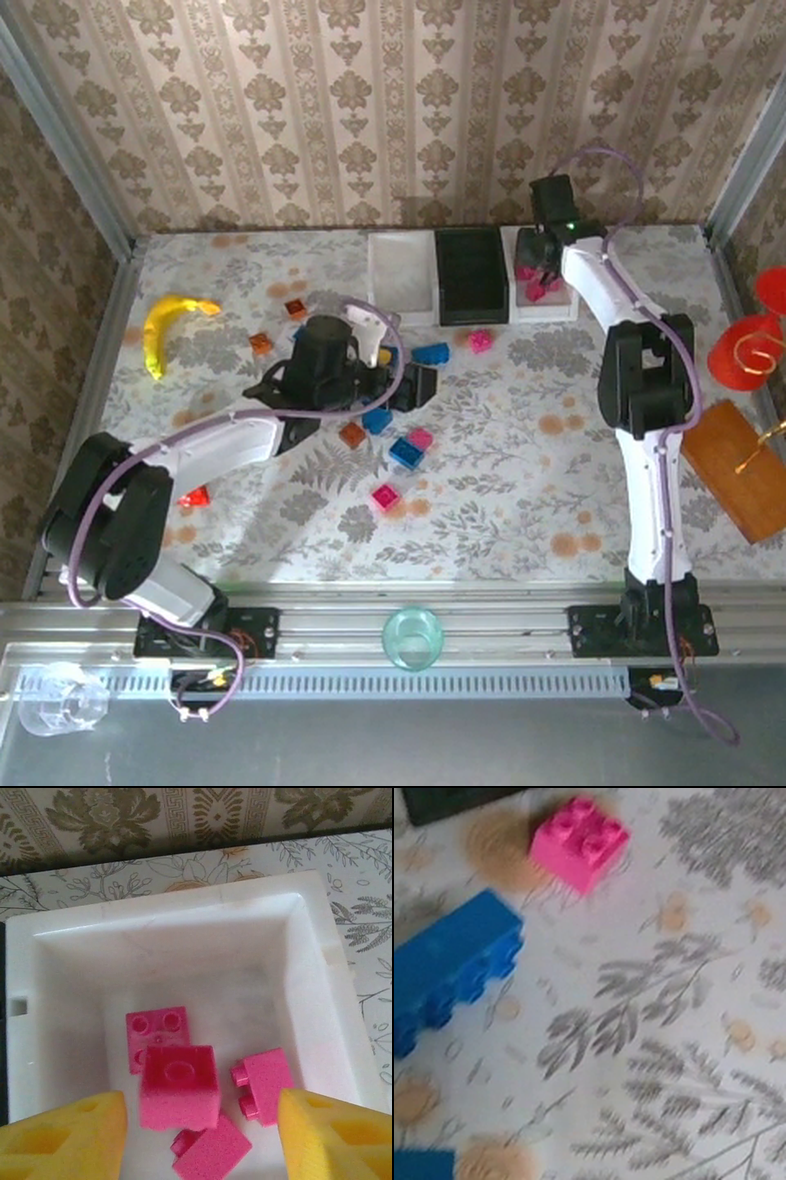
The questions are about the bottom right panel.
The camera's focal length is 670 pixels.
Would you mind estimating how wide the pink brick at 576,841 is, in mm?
About 33 mm
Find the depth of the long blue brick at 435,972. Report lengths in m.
About 0.221 m
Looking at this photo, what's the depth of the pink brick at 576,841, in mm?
About 289 mm
